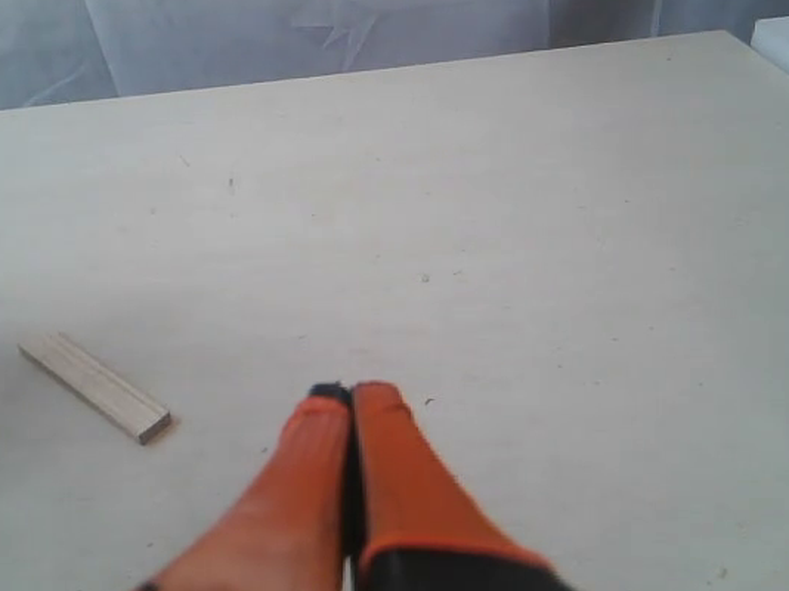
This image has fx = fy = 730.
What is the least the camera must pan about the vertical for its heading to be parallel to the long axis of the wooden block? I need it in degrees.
50°.
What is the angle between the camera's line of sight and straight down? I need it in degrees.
50°.
